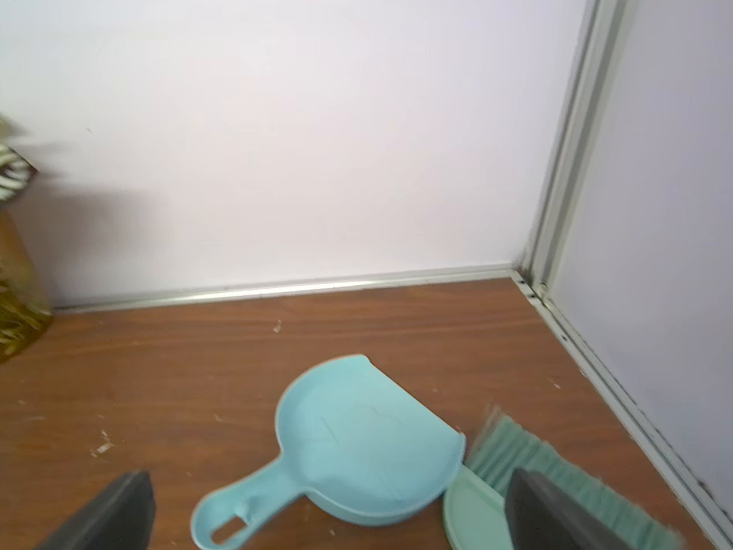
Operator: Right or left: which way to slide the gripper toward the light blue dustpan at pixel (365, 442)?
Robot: right
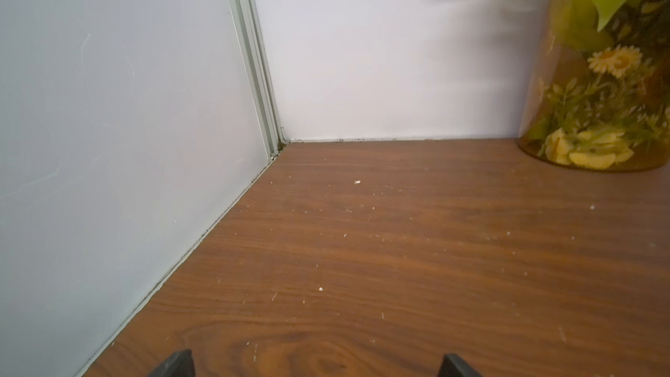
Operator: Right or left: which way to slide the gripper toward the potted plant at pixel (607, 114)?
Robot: right
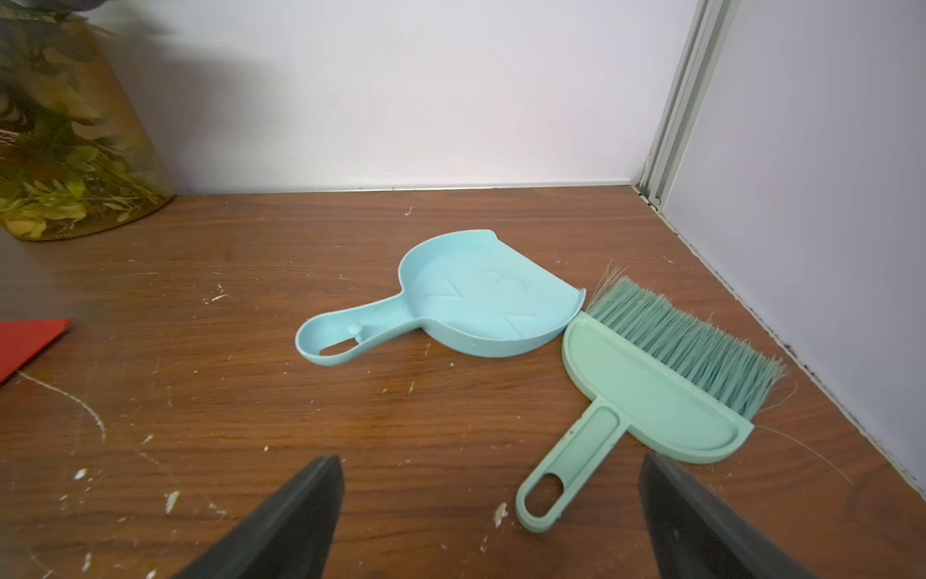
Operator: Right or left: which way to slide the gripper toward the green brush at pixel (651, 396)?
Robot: right
